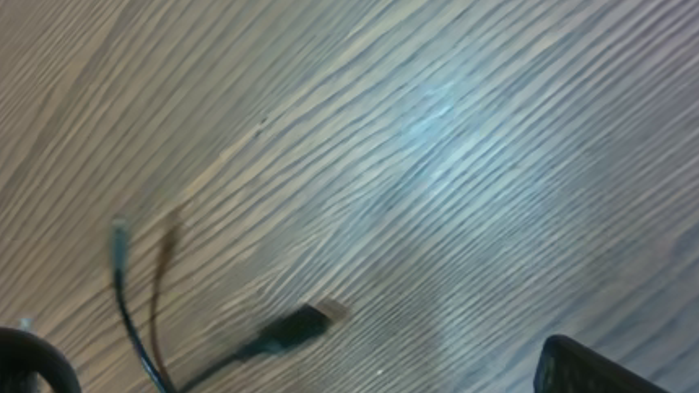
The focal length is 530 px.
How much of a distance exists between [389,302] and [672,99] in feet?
0.49

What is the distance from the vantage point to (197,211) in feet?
0.97

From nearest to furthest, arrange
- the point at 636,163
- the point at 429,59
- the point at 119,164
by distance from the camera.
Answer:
the point at 636,163, the point at 429,59, the point at 119,164

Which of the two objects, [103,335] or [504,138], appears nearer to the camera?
[504,138]

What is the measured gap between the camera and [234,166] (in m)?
0.29

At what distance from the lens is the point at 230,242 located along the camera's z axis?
28.9 cm

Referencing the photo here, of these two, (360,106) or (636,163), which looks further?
(360,106)

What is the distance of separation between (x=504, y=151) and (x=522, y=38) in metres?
0.05

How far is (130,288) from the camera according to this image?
1.008 feet

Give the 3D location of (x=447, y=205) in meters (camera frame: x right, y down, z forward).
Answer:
(0.045, 0.004, 0.256)

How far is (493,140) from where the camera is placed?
25.0 centimetres

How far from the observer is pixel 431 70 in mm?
258

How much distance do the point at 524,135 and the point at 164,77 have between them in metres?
0.20

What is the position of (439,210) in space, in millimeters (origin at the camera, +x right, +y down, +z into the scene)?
(42, 6, 257)

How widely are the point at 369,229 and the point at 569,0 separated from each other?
0.454 feet

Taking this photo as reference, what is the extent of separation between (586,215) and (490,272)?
0.05 metres

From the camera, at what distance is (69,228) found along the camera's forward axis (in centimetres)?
32.1

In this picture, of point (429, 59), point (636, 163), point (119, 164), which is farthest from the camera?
point (119, 164)

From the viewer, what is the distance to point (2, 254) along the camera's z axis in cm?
33.8

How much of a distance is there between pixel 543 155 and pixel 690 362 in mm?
99

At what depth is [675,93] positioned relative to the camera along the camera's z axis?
230 millimetres

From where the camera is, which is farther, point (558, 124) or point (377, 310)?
point (377, 310)

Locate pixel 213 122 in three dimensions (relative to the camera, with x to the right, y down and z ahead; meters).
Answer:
(-0.077, -0.042, 0.292)
